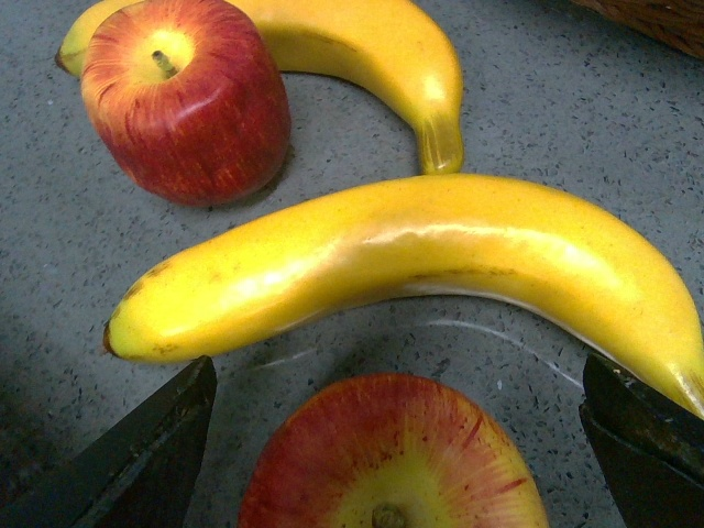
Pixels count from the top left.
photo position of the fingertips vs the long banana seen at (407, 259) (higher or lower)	Lower.
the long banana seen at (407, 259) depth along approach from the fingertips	4 cm.
